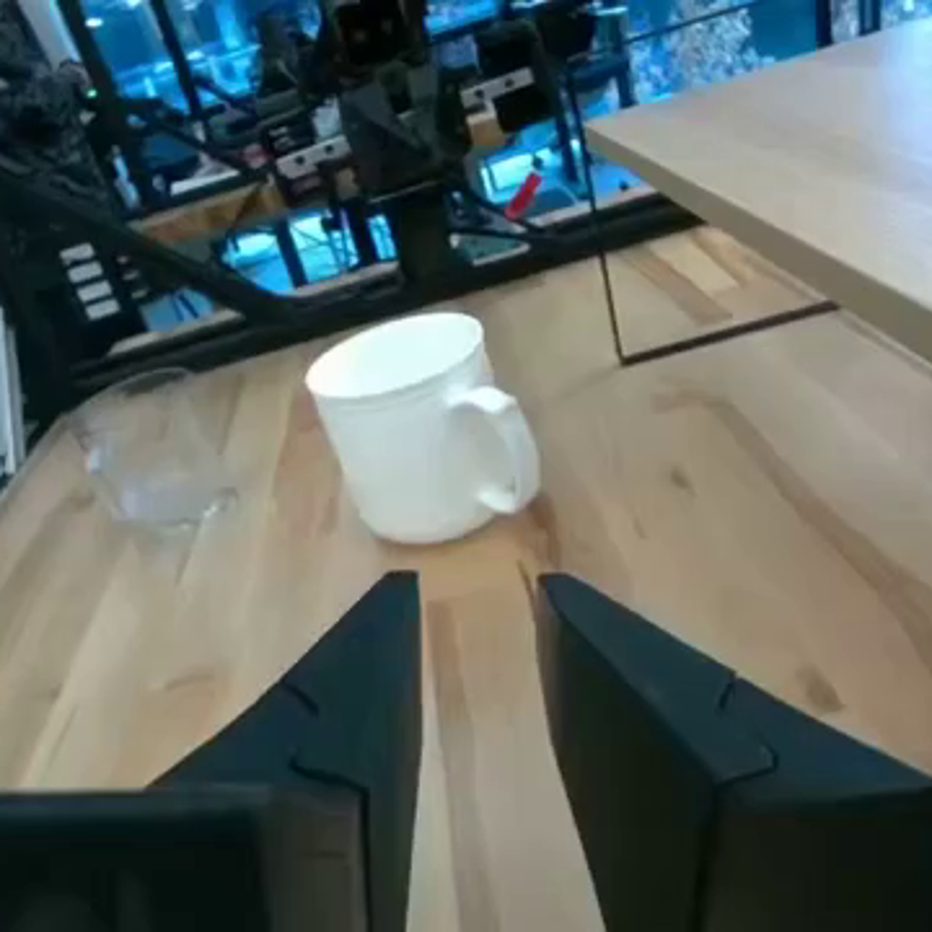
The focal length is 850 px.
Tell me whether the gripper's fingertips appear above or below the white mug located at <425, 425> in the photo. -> below
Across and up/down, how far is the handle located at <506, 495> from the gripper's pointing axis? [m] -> right by 0.027 / down by 0.092
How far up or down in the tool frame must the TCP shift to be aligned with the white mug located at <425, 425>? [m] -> down by 0.058
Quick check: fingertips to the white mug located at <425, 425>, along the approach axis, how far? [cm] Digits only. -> 25.6
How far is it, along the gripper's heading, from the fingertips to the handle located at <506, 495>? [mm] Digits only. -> 257
